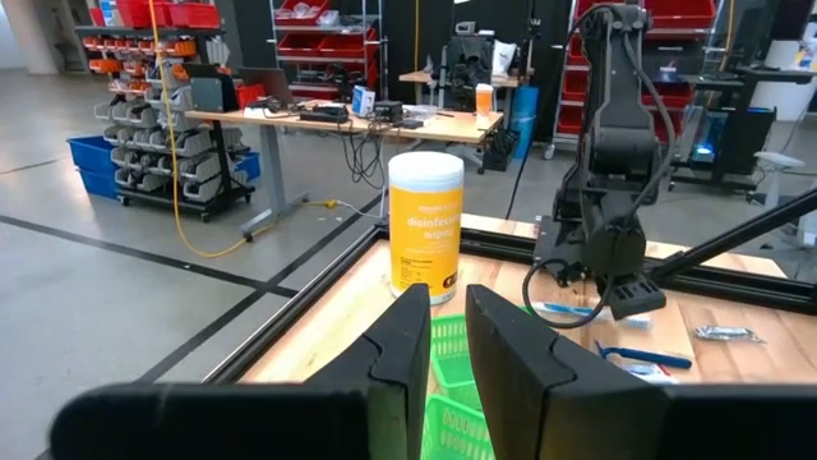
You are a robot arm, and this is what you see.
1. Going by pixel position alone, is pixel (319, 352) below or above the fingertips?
below
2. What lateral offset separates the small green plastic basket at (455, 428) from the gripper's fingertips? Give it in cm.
3.0 cm to the right
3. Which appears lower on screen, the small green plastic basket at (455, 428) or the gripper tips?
the small green plastic basket at (455, 428)
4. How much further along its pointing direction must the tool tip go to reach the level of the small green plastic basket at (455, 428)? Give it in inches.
8.2 in
